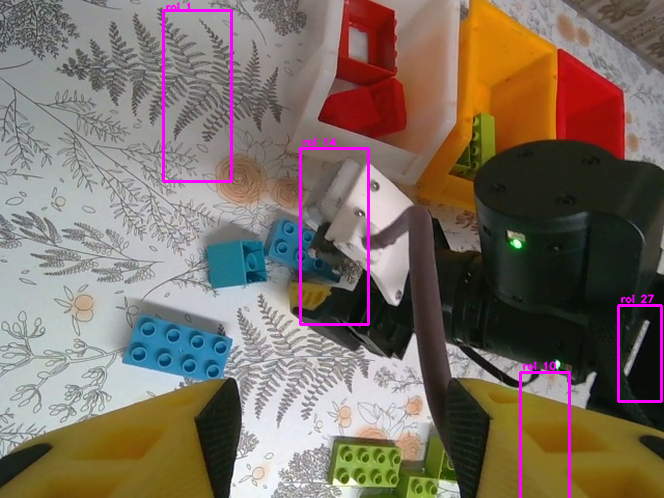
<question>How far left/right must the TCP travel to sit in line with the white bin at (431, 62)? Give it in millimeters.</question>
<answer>78 millimetres right</answer>
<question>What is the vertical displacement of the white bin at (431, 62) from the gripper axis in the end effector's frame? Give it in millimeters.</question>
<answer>66 millimetres up</answer>
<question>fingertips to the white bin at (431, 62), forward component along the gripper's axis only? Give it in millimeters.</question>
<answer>307 millimetres</answer>
